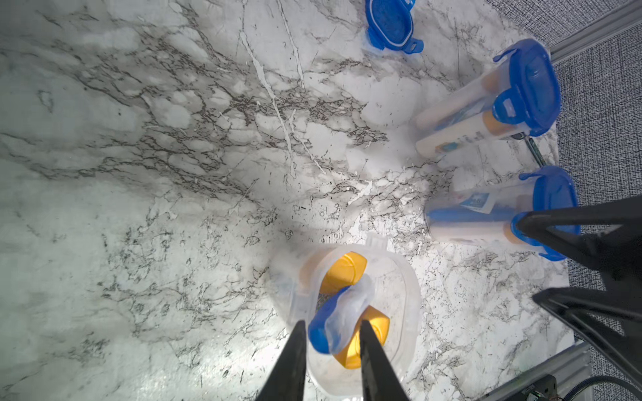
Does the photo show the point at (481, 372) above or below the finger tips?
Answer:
Below
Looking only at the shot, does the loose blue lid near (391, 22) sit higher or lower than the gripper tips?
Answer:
Higher
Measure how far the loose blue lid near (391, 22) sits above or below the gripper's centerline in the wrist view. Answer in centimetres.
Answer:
Up: 16.2 cm
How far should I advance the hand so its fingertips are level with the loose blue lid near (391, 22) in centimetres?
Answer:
~34.1 cm
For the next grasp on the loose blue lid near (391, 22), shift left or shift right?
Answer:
Right
